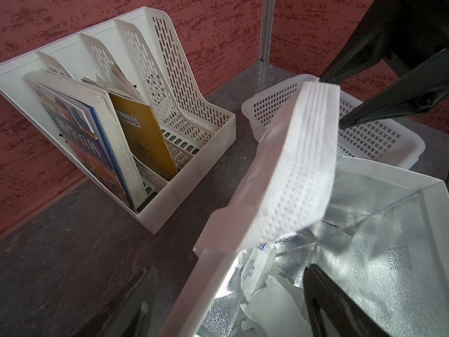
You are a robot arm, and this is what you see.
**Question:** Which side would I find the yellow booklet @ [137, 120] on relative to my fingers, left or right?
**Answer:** Going by the photo, left.

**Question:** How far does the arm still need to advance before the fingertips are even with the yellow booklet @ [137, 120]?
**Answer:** I'd say 10.6 inches.

